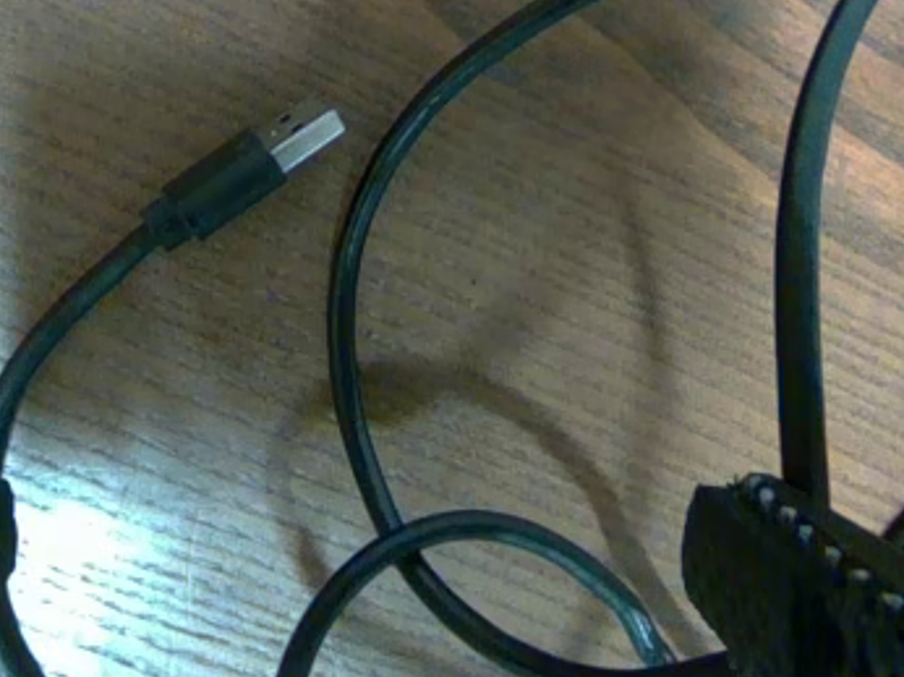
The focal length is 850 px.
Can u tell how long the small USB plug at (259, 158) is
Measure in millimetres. 37 millimetres
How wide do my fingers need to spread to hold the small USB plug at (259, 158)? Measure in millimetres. 11 millimetres
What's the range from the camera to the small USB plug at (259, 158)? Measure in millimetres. 144 millimetres
